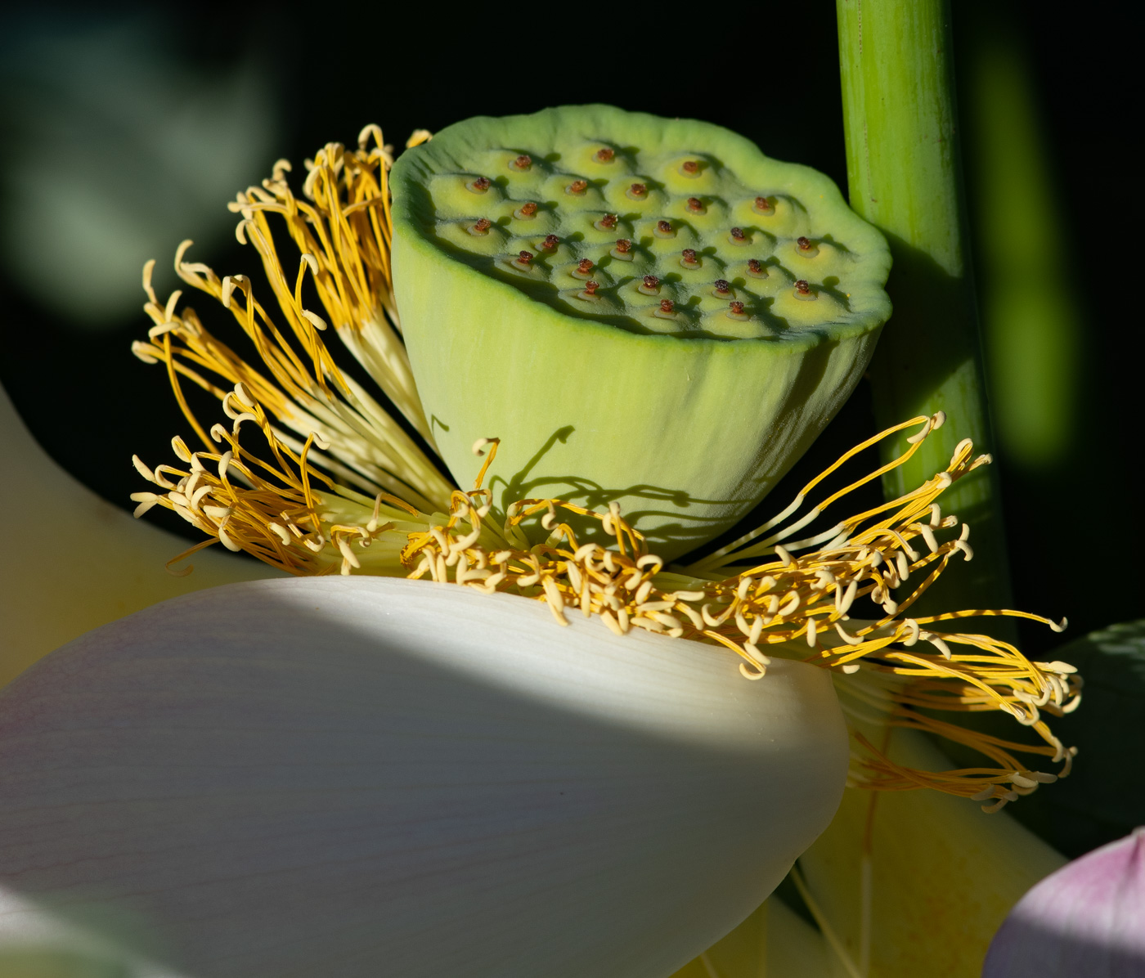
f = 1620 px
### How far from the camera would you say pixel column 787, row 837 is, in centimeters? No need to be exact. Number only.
15

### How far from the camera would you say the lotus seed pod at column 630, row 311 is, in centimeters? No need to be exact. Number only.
16

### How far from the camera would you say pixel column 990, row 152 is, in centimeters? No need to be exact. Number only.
22

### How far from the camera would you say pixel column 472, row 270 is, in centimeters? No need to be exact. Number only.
15

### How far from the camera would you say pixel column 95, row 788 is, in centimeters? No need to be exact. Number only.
14

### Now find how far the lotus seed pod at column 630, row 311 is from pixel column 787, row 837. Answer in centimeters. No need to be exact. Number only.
5

